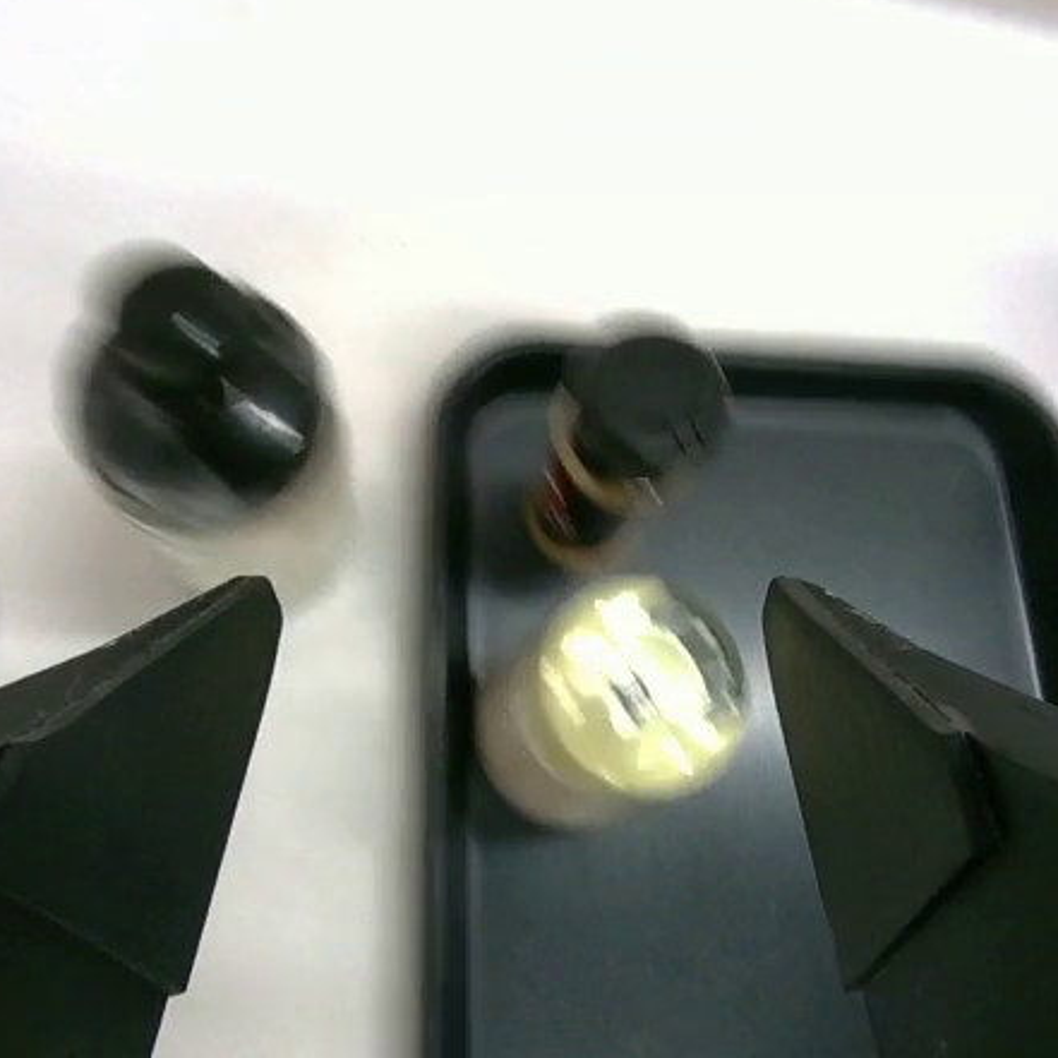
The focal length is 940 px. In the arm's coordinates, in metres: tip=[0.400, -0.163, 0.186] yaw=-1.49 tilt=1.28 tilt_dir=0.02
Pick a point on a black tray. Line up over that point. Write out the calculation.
Black tray: at (908, 488)
Where the gripper would land: (434, 729)
Gap right in the image ≈ 0.178 m
Gap up in the image ≈ 0.097 m
Image right, in the arm's axes = (cos(yaw), sin(yaw)) = (cos(-1.49), sin(-1.49)) = (0.081, -0.997)
Image up, in the arm's axes = (-sin(yaw), cos(yaw)) = (0.997, 0.081)
Move = gap right × image right + gap up × image up = 0.178 × (0.081, -0.997) + 0.097 × (0.997, 0.081) = (0.111, -0.170) m
Target = tip + move = (0.400, -0.163) + (0.111, -0.170) = (0.511, -0.333) m
Length of the move = √(0.111² + (-0.170)²) = 0.203 m
Lined up before moving (within 0.02 m)? 0.203 ≥ 0.02, so no
